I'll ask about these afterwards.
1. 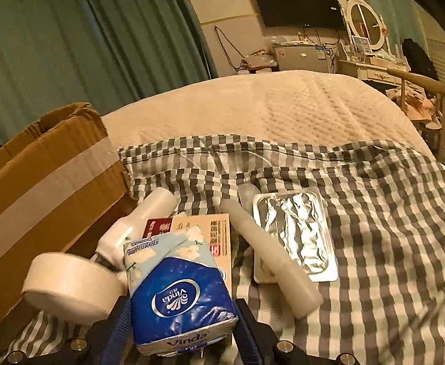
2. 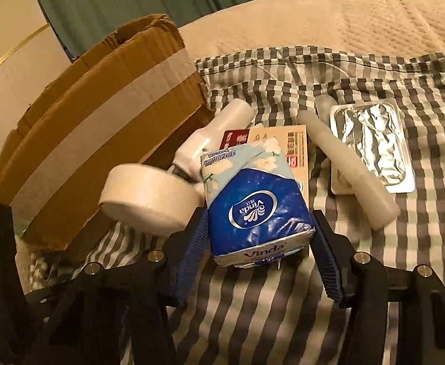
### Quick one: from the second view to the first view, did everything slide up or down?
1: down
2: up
1

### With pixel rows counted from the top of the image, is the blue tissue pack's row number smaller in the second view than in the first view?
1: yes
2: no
1

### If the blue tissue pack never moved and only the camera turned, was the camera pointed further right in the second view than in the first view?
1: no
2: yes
1

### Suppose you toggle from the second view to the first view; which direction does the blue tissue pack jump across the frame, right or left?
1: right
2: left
2

